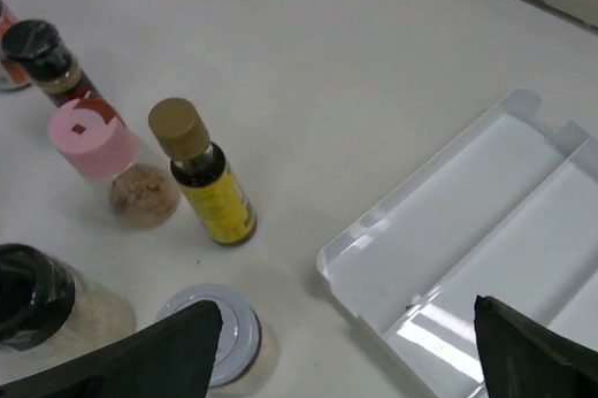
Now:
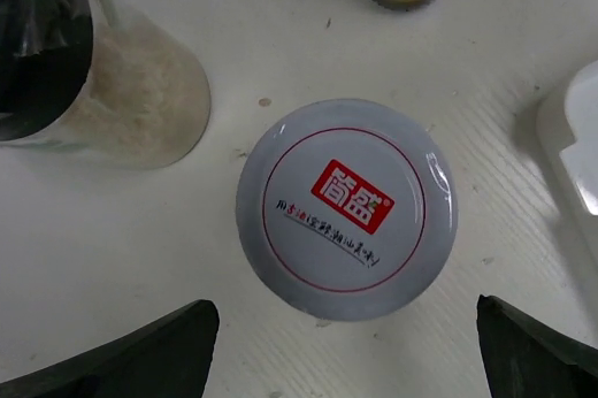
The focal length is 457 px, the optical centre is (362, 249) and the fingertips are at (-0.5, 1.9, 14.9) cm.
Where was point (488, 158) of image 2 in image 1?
[301, 306]
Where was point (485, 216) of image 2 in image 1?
[309, 339]
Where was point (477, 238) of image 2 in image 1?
[307, 351]
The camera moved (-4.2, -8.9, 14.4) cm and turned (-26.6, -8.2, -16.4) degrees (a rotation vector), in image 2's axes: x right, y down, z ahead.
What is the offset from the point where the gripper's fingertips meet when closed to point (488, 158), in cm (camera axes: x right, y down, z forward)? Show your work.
Match in image 1: (301, 306)
Lens distortion: small
Corrected for the turn = (301, 306) rotated by (26.6, 8.2, 16.4) degrees = (383, 79)
Disparity in x = 383 - 488 = -105 px
Pixels from centre = 383 - 362 = 21 px
Depth = (focal length * move right - pixels from centre * move ahead) / disparity = (457 * (-4.2) - 21 * 14.4) / (-105) = (-1919.4 - 302.4) / (-105) = -2221.8 / (-105) = 21.2 cm
Right of the camera = (x - centre x) * depth / focal length = (488 - 362) * 21.2 / 457 = 5.8 cm
Down from the camera = (y - centre y) * depth / focal length = (158 - 249) * 21.2 / 457 = -4.2 cm
From the fingertips = (right, down, depth) - fingertips = (5.8, -4.2, 21.2) - (-0.5, 1.9, 14.9) = (6.3, -6.1, 6.3) cm
Between the fingers? no
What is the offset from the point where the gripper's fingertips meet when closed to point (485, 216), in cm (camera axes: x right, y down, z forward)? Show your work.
Match in image 1: (309, 339)
Lens distortion: small
Corrected for the turn = (309, 339) rotated by (26.6, 8.2, 16.4) degrees = (382, 116)
Disparity in x = 382 - 485 = -103 px
Pixels from centre = 382 - 362 = 20 px
Depth = (focal length * move right - pixels from centre * move ahead) / disparity = (457 * (-4.2) - 20 * 14.4) / (-103) = (-1919.4 - 288) / (-103) = -2207.4 / (-103) = 21.4 cm
Right of the camera = (x - centre x) * depth / focal length = (485 - 362) * 21.4 / 457 = 5.8 cm
Down from the camera = (y - centre y) * depth / focal length = (216 - 249) * 21.4 / 457 = -1.5 cm
From the fingertips = (right, down, depth) - fingertips = (5.8, -1.5, 21.4) - (-0.5, 1.9, 14.9) = (6.3, -3.4, 6.5) cm
Between the fingers? no
